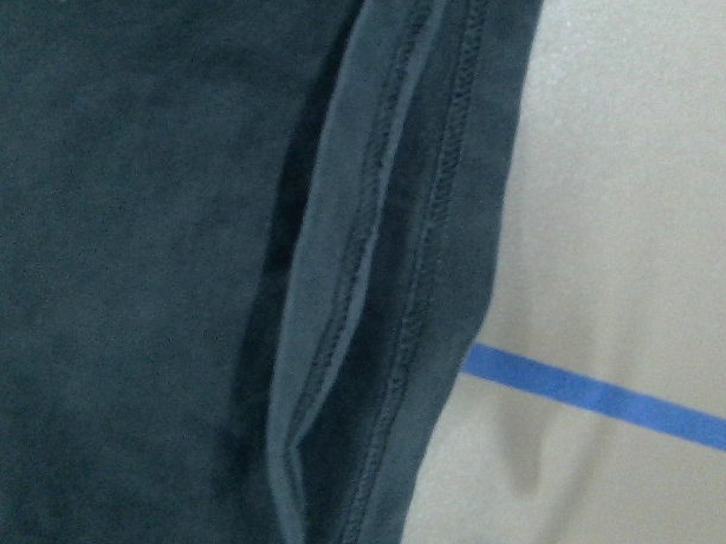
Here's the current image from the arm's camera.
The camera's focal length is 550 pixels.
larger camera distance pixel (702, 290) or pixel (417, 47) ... Pixel (702, 290).
